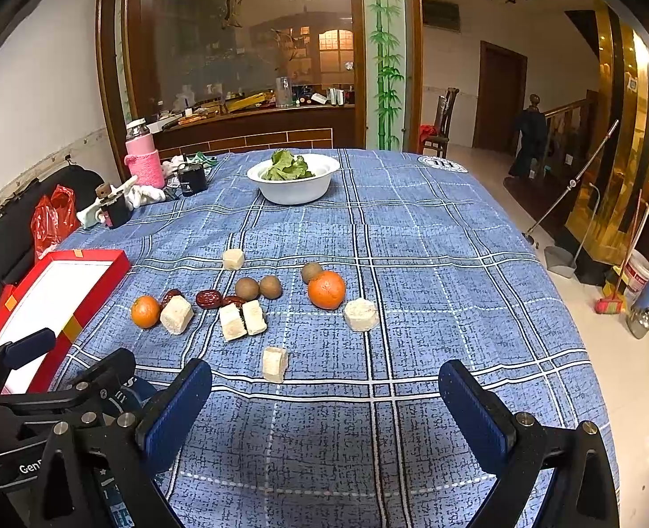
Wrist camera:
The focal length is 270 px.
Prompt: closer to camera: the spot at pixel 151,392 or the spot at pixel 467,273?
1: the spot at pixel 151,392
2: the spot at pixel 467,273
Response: 1: the spot at pixel 151,392

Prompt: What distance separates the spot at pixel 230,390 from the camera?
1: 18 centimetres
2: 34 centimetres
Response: 1: 18 centimetres

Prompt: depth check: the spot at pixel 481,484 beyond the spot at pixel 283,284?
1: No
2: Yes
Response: 1: No

